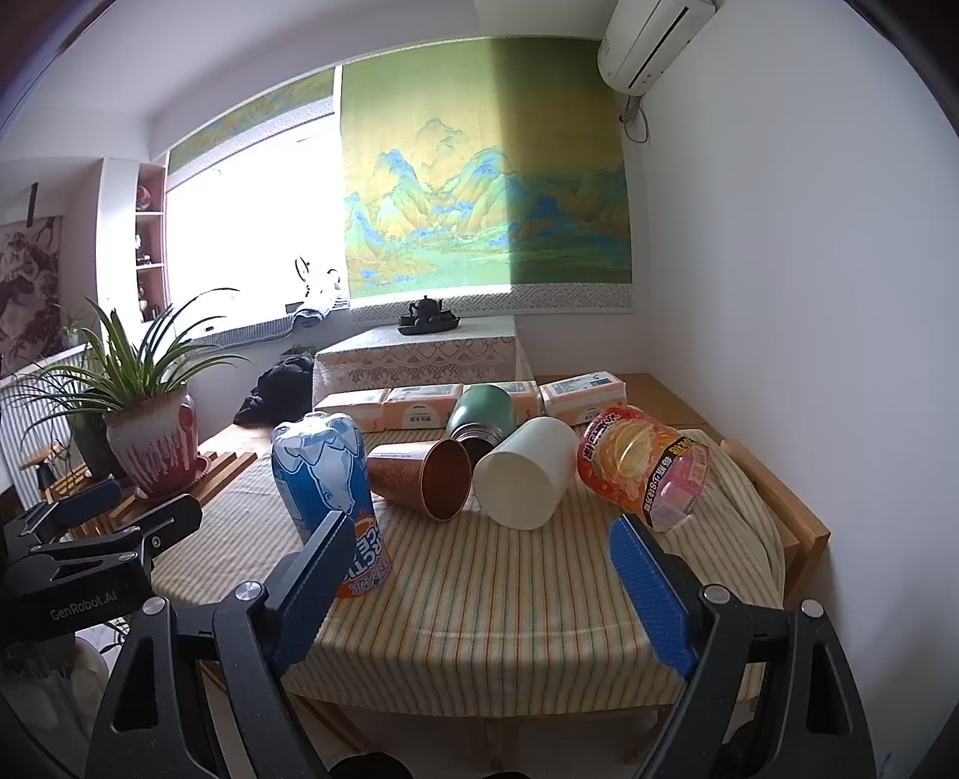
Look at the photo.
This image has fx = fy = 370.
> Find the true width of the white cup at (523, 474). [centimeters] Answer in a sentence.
The true width of the white cup at (523, 474) is 6.7cm.
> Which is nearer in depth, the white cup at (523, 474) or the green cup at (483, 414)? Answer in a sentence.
Of the white cup at (523, 474) and the green cup at (483, 414), nearest the camera position is the white cup.
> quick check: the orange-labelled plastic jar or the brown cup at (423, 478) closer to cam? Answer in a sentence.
When the orange-labelled plastic jar and the brown cup at (423, 478) are compared by distance to the camera, the closer is the orange-labelled plastic jar.
